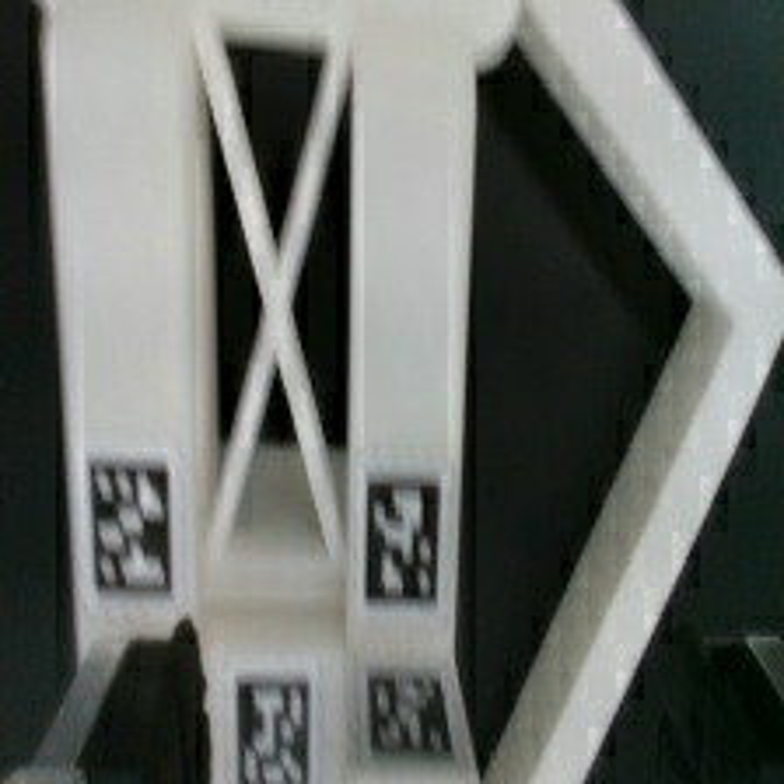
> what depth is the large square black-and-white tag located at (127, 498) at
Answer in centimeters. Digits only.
14.0
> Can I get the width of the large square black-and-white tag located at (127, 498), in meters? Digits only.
0.019
